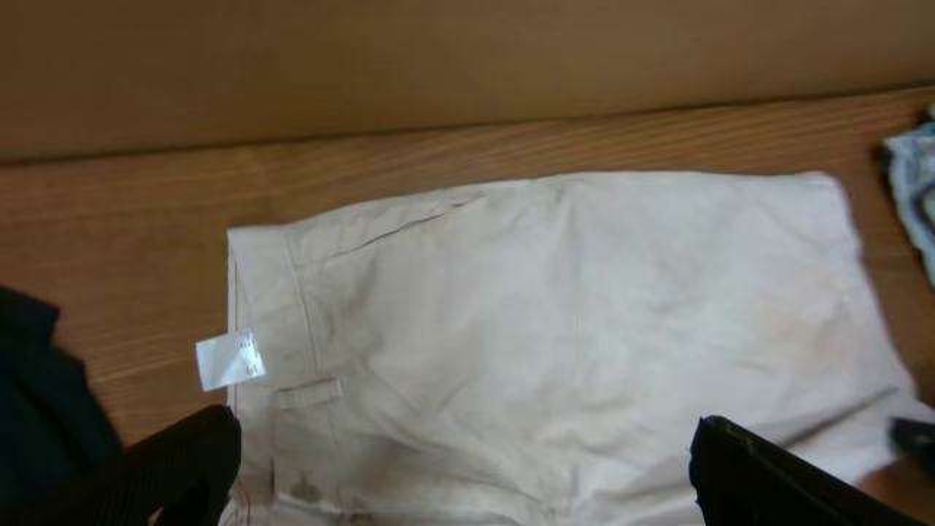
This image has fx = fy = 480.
Along the horizontal axis, does the gripper sit right of the black garment near <60, 440>? Reply YES or NO. Answer: YES
Is the tool center point of the end effector to the left of the small white label near <228, 352>? Reply YES or NO. Answer: NO
To get the small white label near <228, 352> onto the black garment near <60, 440>, is the required image direction down or up? Answer: down
In the direction the gripper is pointing, would moving 10 cm take the fingertips beyond the small white label near <228, 352>? Reply YES or NO. Answer: NO
